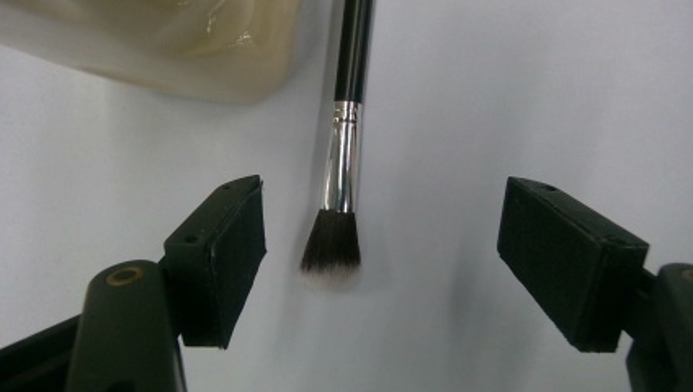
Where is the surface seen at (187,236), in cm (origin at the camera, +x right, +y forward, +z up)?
(-3.2, 7.1, -0.8)

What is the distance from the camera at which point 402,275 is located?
0.168 metres

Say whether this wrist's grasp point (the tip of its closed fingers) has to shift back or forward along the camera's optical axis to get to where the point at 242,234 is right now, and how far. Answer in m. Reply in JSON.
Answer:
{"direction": "back", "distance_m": 0.025}

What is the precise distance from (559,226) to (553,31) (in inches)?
4.68

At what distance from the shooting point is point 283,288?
168 mm

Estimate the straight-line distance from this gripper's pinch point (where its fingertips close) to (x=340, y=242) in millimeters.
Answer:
45

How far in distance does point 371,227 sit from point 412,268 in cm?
2.8

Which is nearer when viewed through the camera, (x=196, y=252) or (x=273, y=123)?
(x=196, y=252)

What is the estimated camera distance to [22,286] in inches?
6.59

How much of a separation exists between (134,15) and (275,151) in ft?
0.328

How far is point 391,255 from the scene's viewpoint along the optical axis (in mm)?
167

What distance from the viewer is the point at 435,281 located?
0.552 feet

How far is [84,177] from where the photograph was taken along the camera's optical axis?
16.2cm

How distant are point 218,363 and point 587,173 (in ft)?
0.646

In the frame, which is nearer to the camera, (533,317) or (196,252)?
(196,252)

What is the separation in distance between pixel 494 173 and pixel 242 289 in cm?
12.6

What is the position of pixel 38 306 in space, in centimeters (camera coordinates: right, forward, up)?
(-14.7, 16.8, -5.3)

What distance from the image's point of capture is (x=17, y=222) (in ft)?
0.539

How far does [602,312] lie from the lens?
72 mm

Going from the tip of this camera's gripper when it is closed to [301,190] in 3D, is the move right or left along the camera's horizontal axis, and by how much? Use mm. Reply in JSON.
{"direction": "left", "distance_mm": 31}

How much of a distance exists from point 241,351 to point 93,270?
8.0cm

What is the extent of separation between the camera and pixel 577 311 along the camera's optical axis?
7.5 centimetres

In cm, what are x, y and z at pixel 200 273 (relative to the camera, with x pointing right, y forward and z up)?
(-2.9, 6.9, -1.5)

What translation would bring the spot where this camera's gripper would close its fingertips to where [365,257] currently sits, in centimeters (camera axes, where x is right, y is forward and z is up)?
(-0.1, 5.5, -2.7)

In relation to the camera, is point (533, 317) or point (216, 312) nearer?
point (216, 312)
